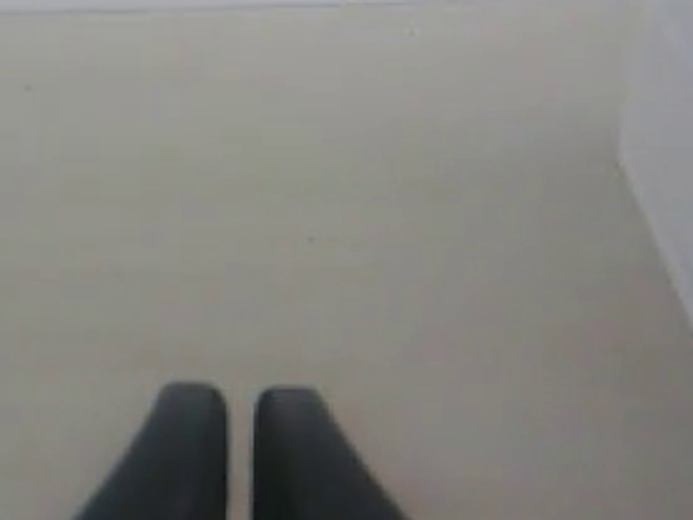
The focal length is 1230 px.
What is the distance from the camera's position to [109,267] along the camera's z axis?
391mm

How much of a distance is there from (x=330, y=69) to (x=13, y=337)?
207mm

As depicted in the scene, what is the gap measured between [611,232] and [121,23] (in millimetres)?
256

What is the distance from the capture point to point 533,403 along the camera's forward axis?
345 millimetres

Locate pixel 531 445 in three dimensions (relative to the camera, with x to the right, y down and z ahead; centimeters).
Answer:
(4.8, 4.8, 33.1)

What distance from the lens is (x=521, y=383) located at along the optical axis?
35.1 centimetres

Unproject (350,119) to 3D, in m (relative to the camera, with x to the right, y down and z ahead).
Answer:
(0.001, -0.055, 0.479)

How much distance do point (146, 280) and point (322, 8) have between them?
22.5 centimetres

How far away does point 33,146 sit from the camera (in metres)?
0.46

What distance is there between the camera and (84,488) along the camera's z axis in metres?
0.31

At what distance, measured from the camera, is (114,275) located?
0.39 m

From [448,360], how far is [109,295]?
10.6 centimetres

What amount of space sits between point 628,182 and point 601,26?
0.14 meters

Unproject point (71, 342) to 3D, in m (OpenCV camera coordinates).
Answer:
(-0.081, 0.024, 0.359)

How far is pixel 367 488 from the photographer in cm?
9.4

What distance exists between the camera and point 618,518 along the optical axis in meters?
0.31

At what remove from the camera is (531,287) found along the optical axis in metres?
0.39

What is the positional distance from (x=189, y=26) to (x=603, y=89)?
0.607 ft
